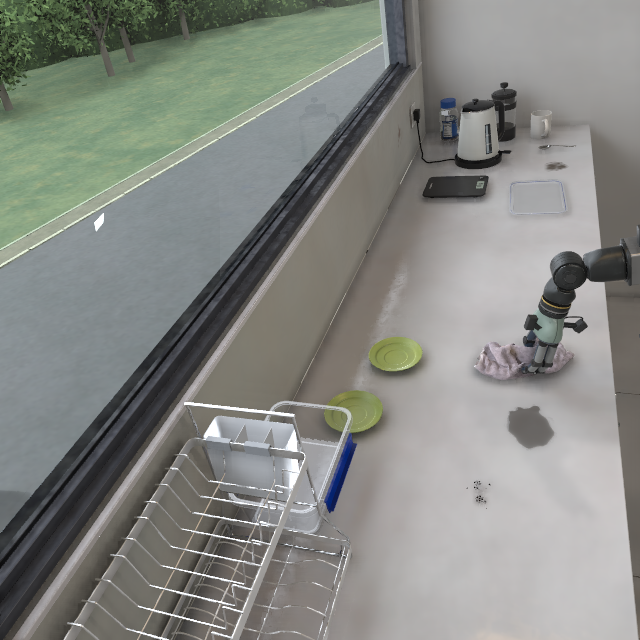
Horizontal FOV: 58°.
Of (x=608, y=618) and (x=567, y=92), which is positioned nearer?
(x=608, y=618)

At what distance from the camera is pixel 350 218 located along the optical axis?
5.517 ft

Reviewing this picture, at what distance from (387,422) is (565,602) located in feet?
1.56

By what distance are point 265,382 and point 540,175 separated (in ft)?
4.71

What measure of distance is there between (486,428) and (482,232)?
2.745ft

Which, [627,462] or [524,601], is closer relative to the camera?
[524,601]

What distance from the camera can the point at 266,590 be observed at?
3.223ft

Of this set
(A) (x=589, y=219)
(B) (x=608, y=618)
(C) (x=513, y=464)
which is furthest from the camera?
(A) (x=589, y=219)

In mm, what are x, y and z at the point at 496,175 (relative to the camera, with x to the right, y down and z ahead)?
(658, -539, 2163)

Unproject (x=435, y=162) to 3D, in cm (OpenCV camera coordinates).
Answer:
(46.7, -63.7, 234.8)

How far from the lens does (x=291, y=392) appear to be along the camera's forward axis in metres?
1.34

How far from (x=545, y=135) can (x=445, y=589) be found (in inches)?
77.35

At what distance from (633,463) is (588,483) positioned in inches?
47.42

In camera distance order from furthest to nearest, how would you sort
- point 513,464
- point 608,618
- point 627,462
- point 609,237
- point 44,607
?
point 609,237 > point 627,462 > point 513,464 > point 608,618 > point 44,607

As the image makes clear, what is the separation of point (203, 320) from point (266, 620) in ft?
1.69

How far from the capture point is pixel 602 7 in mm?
2166

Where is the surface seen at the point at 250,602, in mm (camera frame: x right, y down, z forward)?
(-83, 336, 690)

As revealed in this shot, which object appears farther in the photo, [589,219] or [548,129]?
[548,129]

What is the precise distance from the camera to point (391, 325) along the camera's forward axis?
1.52 m

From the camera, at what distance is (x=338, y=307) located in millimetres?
1628

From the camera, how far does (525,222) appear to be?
72.65 inches

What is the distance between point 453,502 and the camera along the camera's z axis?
1062mm

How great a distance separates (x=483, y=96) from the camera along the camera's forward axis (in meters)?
2.48
